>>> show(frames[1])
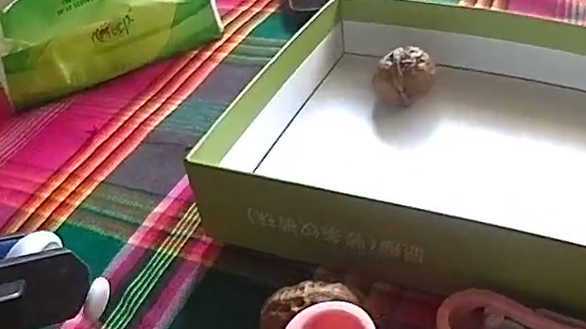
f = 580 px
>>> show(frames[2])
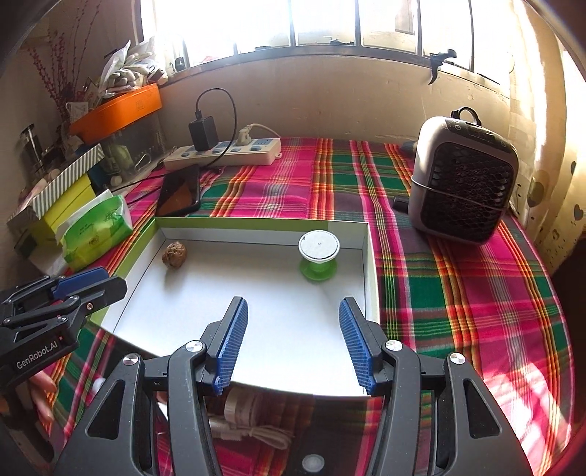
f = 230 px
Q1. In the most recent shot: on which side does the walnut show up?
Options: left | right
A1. left

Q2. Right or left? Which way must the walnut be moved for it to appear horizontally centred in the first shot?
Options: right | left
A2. left

